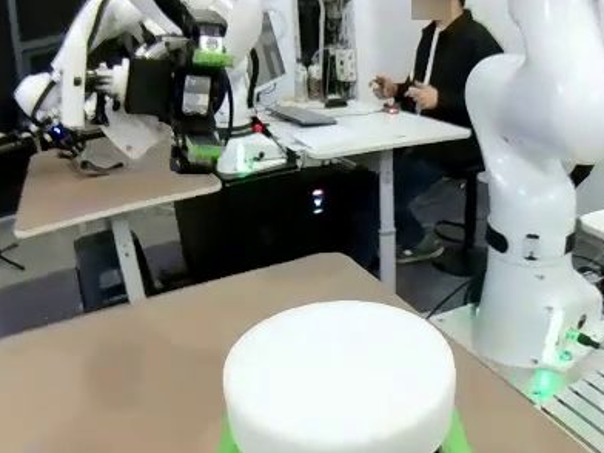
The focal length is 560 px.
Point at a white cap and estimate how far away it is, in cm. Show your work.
Position in the image: (338, 389)
Edge pixels: (225, 396), (453, 396)
Span in the image = 453 - 225 = 228 px
True span: about 4.7 cm
Distance = focal length * true span / span in the image = 560 * 4.7 / 228 = 11.5 cm
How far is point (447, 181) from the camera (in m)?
2.40
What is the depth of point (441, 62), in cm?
213.7
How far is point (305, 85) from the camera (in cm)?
272.4
